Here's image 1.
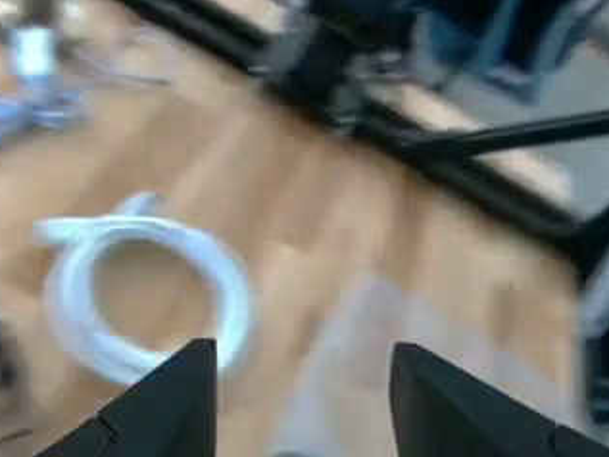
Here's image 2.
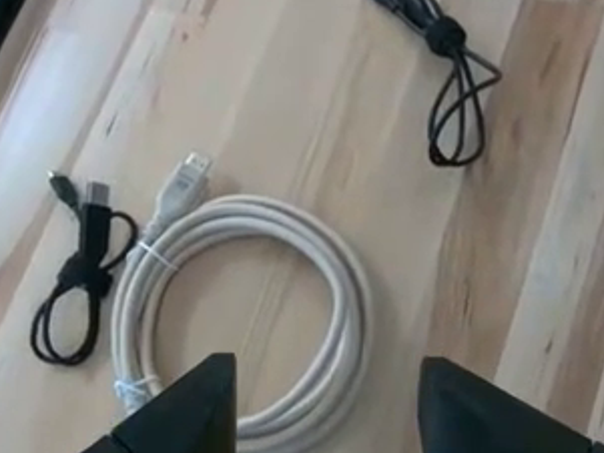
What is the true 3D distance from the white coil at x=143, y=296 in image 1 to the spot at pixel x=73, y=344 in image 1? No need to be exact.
Approx. 7 centimetres.
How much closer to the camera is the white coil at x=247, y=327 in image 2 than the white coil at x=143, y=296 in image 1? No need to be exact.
12 centimetres.
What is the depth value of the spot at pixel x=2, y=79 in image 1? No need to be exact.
Approx. 53 centimetres.
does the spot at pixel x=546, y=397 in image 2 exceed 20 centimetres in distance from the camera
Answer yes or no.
Yes.
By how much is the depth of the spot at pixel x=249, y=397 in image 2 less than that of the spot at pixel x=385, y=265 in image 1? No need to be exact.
28 centimetres.
